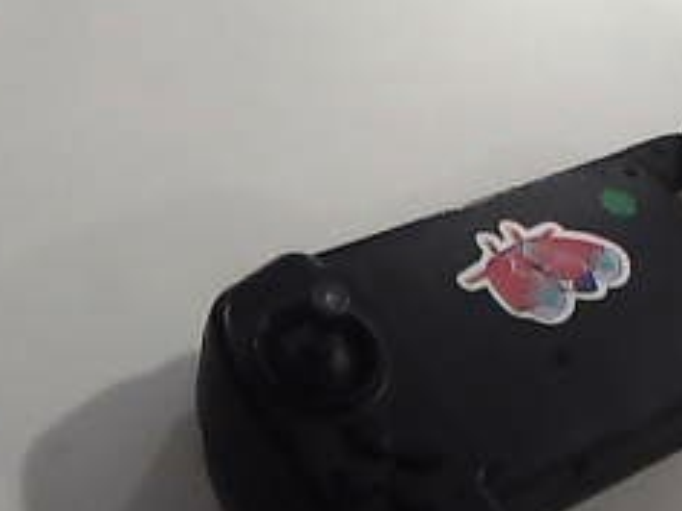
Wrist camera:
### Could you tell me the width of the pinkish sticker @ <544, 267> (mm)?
~36 millimeters

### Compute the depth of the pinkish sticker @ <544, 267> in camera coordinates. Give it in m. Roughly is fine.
~0.35 meters

